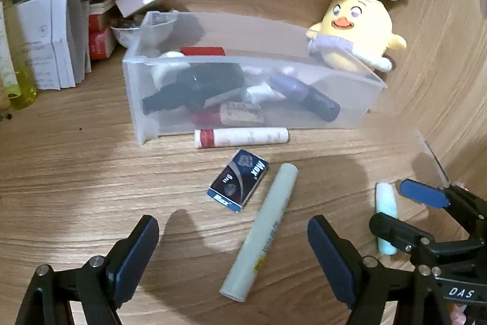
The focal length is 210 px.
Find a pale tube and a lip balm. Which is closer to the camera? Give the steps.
Pale tube: at (240, 280), depth ≈ 10.4 cm
Lip balm: at (230, 136), depth ≈ 17.6 cm
Comparison: 10.4 < 17.6
Closer: pale tube
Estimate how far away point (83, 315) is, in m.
0.079
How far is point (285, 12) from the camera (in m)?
0.352
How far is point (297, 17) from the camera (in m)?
0.365
